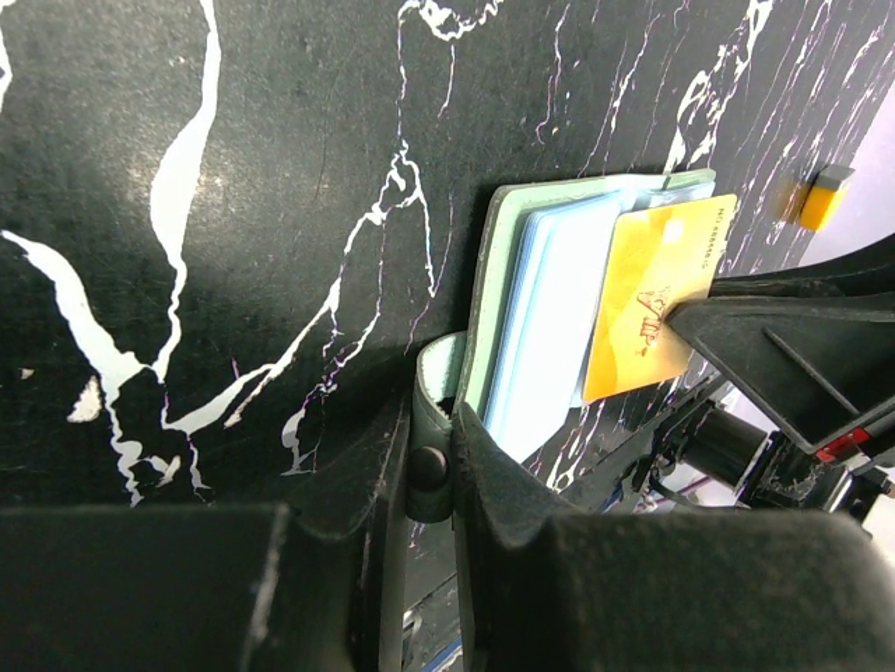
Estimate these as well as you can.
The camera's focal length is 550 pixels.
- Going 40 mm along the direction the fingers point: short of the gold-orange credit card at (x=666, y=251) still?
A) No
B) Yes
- B
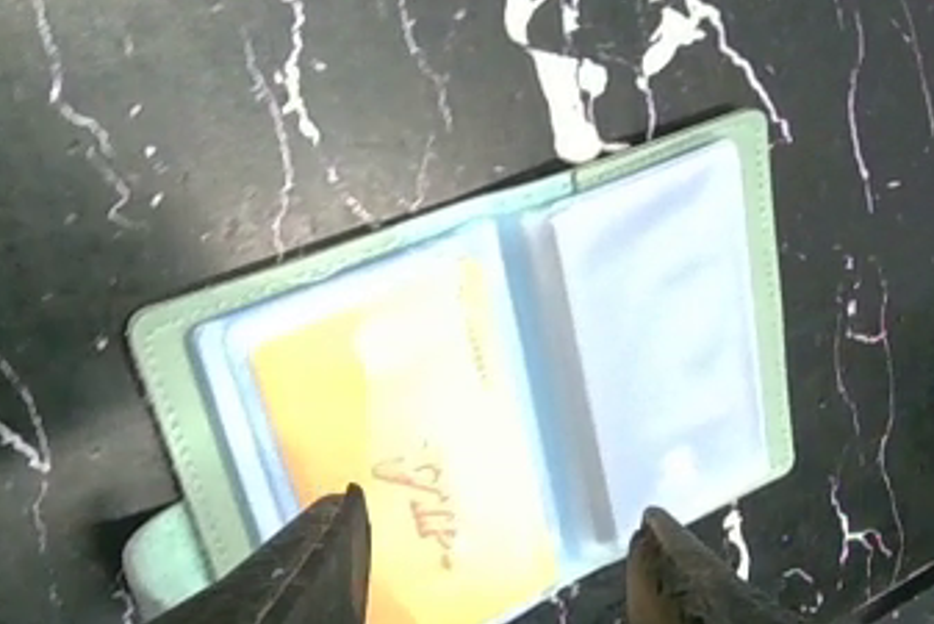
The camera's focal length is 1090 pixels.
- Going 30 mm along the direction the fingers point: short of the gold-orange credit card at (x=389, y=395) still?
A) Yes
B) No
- A
